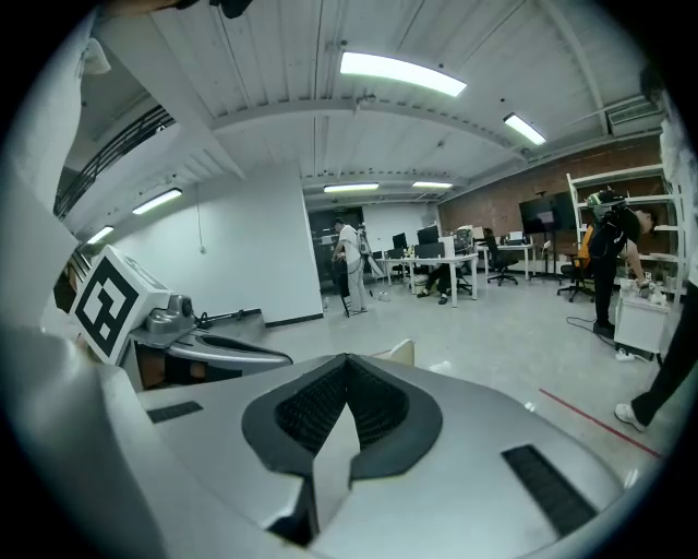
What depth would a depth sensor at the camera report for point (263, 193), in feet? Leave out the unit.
8.0

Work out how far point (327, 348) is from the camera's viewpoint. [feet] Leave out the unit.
5.7

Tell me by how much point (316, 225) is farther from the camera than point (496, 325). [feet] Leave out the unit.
10.4

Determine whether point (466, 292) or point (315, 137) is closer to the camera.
point (315, 137)

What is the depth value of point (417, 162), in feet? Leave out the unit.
9.8

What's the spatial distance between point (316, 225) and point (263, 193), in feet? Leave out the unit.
7.3

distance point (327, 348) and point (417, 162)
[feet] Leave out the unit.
12.7

